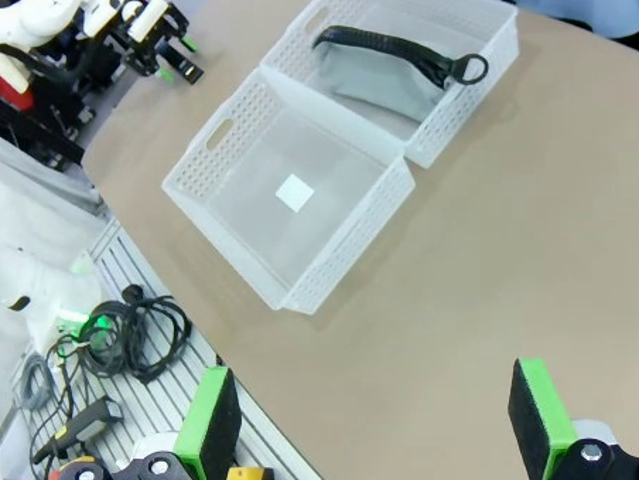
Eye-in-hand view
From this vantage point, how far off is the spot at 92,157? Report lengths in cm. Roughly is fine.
Approximately 97 cm

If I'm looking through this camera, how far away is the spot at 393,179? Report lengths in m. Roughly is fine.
Approximately 0.53 m

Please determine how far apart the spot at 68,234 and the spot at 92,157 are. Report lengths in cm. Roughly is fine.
Approximately 124 cm

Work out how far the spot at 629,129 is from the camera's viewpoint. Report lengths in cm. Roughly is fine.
Approximately 47 cm

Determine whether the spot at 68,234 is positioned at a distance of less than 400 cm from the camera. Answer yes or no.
Yes

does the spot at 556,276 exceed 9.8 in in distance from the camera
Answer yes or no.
Yes

